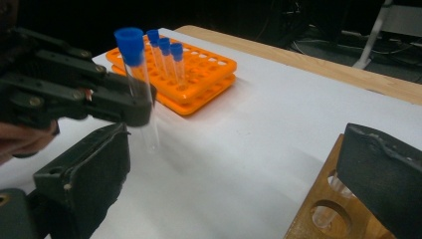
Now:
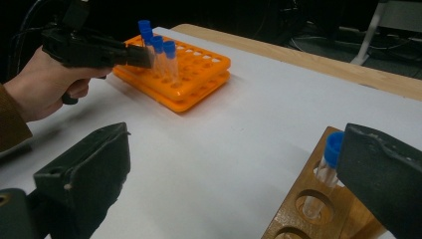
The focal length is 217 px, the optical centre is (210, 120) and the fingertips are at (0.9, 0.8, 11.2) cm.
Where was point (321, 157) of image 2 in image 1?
[335, 166]
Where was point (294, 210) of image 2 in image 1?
[309, 221]
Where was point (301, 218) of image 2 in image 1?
[316, 230]
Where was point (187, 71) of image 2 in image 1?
[193, 73]
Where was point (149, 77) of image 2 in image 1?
[154, 78]
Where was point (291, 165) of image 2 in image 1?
[299, 172]
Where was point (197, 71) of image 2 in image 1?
[203, 73]
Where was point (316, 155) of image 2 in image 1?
[330, 164]
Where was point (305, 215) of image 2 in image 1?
[315, 225]
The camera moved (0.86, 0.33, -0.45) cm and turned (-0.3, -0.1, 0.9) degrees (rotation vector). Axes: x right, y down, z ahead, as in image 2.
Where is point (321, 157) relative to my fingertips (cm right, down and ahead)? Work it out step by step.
Same point in image 1: (335, 166)
Lens distortion: small
Without the rotation = (335, 166) rotated by (0.3, 0.1, -0.9) degrees = (336, 163)
Parallax in x = 336 - 321 = 15 px
Pixels from centre = 336 - 210 = 126 px
Depth = (focal length * move right - pixels from centre * move ahead) / parallax = (217 * 0.86 - 126 * (-0.45)) / 15 = (186.62 - (-56.7)) / 15 = 243.32 / 15 = 16.2 cm
Right of the camera = (x - centre x) * depth / focal length = (321 - 210) * 16.2 / 217 = 8.3 cm
Down from the camera = (y - centre y) * depth / focal length = (157 - 120) * 16.2 / 217 = 2.8 cm
Offset = (right, down, depth) - fingertips = (8.3, 2.8, 16.2) - (0.9, 0.8, 11.2) = (7.4, 2.0, 5.0) cm
Would the fingertips close on that exact spot? no
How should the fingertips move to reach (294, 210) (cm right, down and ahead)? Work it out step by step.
Same point in image 1: (309, 221)
Lens distortion: small
Without the rotation = (309, 221) rotated by (0.3, 0.1, -0.9) degrees = (311, 218)
Parallax in x = 311 - 294 = 17 px
Pixels from centre = 311 - 210 = 101 px
Depth = (focal length * move right - pixels from centre * move ahead) / parallax = (217 * 0.86 - 101 * (-0.45)) / 17 = (186.62 - (-45.45)) / 17 = 232.07 / 17 = 13.7 cm
Right of the camera = (x - centre x) * depth / focal length = (294 - 210) * 13.7 / 217 = 5.3 cm
Down from the camera = (y - centre y) * depth / focal length = (210 - 120) * 13.7 / 217 = 5.7 cm
Offset = (right, down, depth) - fingertips = (5.3, 5.7, 13.7) - (0.9, 0.8, 11.2) = (4.4, 4.9, 2.5) cm
Would the fingertips close on that exact spot? no
